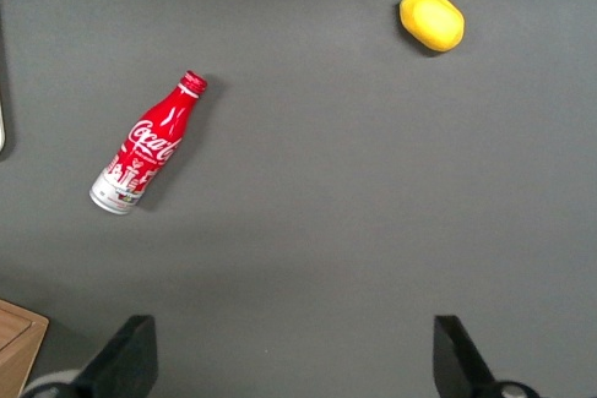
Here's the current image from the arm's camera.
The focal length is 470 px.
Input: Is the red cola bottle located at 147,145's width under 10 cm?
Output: yes
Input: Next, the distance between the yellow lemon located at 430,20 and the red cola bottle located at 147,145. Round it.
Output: 35 cm
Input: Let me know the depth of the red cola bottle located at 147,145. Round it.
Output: 53 cm
